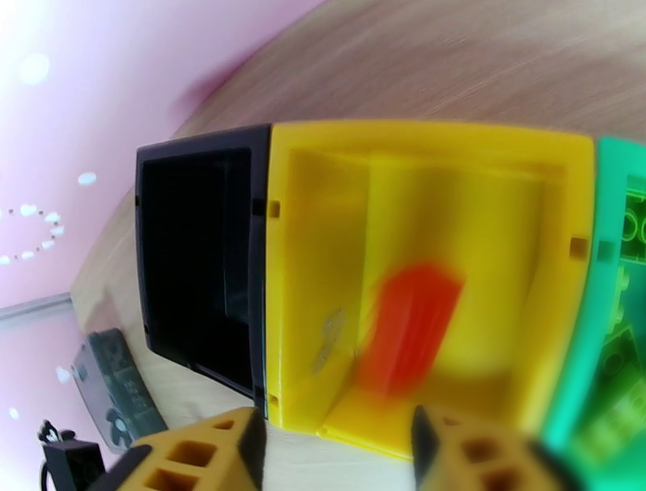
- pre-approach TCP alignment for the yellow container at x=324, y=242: Left by 6 mm; up by 16 mm
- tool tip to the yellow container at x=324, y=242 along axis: 86 mm
